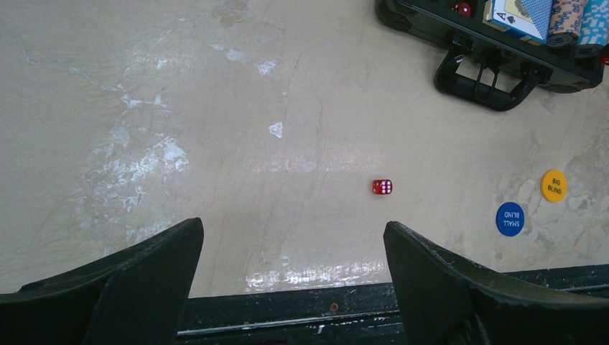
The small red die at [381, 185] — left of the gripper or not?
No

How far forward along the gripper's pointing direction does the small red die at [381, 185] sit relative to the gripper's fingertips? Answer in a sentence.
Along where the gripper points, the separation between its tips and the small red die at [381, 185] is 6.0 inches.

